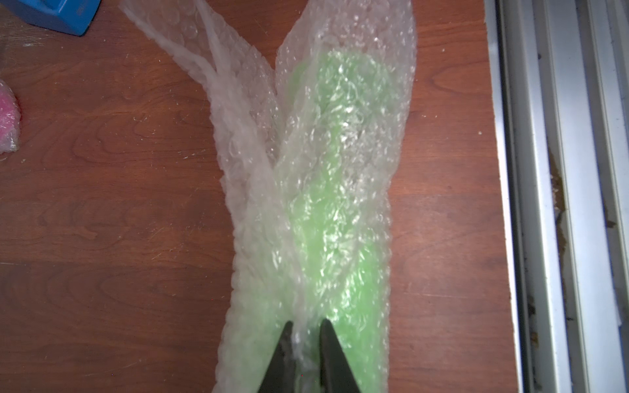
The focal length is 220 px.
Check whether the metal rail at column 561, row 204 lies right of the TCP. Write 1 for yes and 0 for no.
1
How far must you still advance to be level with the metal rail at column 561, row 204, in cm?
approximately 8cm
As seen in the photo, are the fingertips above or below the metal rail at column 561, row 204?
below
